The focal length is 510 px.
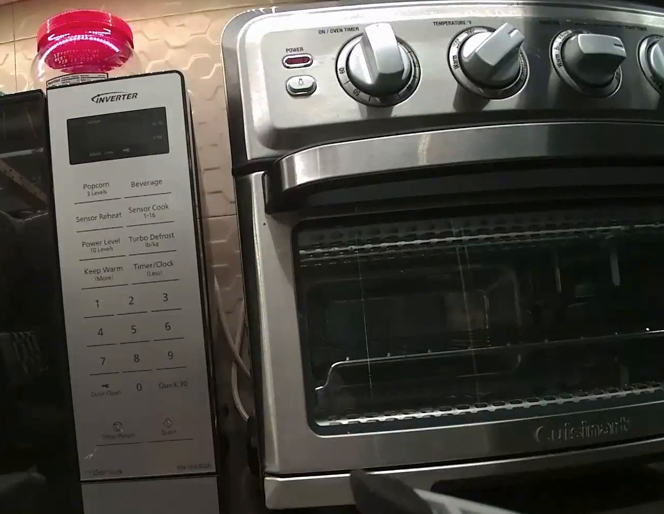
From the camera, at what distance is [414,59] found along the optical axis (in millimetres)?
338

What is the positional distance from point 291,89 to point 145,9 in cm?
53.2

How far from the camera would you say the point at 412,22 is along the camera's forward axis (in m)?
0.348

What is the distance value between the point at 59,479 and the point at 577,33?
0.439 m

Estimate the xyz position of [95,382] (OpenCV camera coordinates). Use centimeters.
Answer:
(-13.7, 7.1, 27.5)

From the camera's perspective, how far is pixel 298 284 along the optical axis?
31.5 centimetres

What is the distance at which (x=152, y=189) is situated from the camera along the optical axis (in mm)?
298

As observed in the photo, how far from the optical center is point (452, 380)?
12.74 inches

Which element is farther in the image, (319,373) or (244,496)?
(244,496)

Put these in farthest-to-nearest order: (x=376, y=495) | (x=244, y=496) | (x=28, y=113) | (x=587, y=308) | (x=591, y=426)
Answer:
(x=244, y=496) > (x=587, y=308) > (x=591, y=426) > (x=28, y=113) > (x=376, y=495)

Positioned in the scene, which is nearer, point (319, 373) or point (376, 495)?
point (376, 495)

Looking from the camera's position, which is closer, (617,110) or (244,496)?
(617,110)

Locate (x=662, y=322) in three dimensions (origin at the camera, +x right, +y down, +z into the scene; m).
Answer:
(0.222, 0.039, 0.355)

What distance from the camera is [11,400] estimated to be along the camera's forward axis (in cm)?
26.3

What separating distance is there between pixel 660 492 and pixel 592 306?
158 mm

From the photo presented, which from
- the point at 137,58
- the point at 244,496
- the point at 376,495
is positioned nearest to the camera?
the point at 376,495

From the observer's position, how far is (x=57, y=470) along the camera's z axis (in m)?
0.263

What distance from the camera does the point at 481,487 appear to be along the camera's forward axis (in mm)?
318

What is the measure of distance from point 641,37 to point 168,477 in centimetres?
42.9

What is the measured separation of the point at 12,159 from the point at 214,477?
0.234 metres

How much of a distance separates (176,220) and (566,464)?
277 mm

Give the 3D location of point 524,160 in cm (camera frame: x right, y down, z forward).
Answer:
(9.9, -5.1, 28.9)

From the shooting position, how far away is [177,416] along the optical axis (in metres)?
0.282
